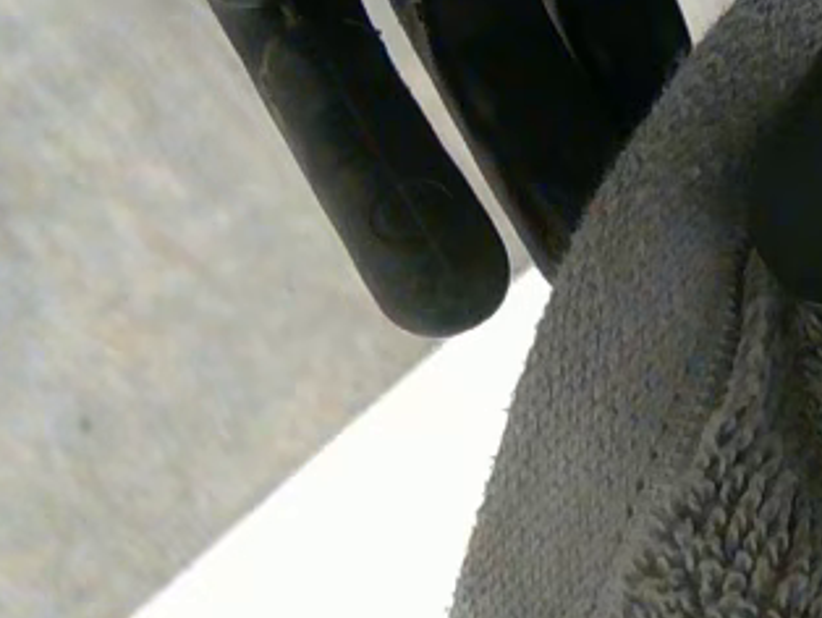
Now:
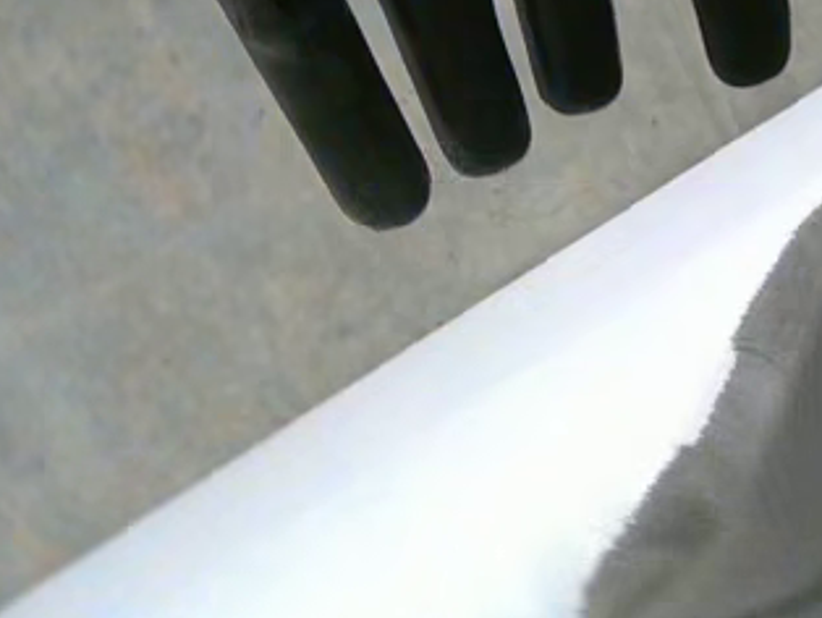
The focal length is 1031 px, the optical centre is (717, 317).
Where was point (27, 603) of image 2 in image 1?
out of view
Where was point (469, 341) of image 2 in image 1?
[209, 596]
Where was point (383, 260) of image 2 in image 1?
[109, 516]
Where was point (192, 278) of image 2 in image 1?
out of view
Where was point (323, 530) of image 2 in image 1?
out of view
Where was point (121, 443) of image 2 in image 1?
out of view
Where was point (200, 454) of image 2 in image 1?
out of view
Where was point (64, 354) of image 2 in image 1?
out of view
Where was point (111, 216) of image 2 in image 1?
out of view
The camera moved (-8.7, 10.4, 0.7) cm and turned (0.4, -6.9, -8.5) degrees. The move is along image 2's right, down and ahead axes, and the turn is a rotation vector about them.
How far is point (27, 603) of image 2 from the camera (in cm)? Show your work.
In image 1: out of view, so can't triangulate
Depth by eye ≈ 54.4 cm
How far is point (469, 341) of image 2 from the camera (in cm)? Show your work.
In image 1: (209, 596)
Lens distortion: small
With the camera's turn undone = (209, 596) rotated by (-0.4, 6.9, 8.5) degrees = (321, 524)
Shift in y = 524 − 341 = 183 px
Pixels from centre = 524 − 317 = 207 px
Depth = (focal length × move down − pixels from centre × move ahead) ÷ shift = (1031 × 10.4 − 207 × 0.7) ÷ 183 = (10722.4 − 144.9) ÷ 183 = 10577.5 ÷ 183 = 57.8 cm
